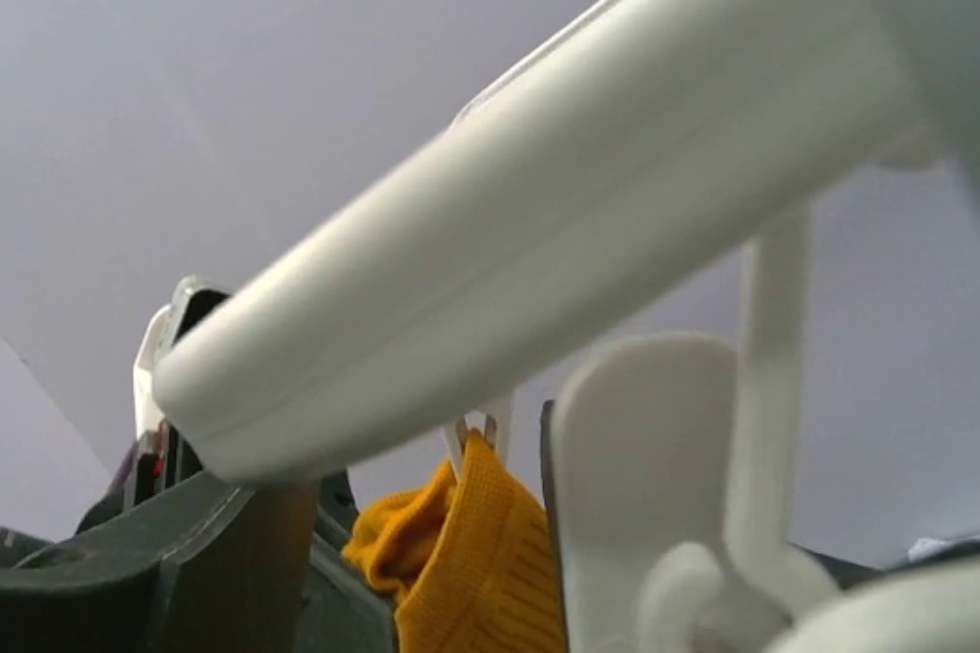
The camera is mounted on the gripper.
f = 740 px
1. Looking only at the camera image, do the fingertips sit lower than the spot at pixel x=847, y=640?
No
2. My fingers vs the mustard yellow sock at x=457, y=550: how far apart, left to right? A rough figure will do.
Right: 5 mm
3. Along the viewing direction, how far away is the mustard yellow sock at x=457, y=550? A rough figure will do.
150 mm
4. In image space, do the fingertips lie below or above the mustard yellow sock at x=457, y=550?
Above
